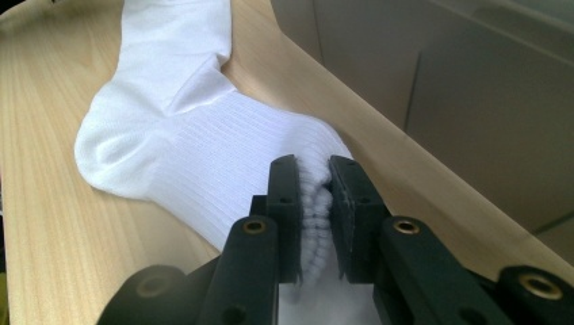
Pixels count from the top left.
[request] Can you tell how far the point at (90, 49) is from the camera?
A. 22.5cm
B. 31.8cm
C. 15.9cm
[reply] A
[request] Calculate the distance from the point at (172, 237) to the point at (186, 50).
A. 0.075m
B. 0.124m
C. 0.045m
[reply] B
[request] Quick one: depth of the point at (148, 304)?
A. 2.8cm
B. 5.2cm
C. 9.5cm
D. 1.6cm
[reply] B
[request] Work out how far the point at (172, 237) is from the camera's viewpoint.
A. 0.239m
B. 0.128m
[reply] B
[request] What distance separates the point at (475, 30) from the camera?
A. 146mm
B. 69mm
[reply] B
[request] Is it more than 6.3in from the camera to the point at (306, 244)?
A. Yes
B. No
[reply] B
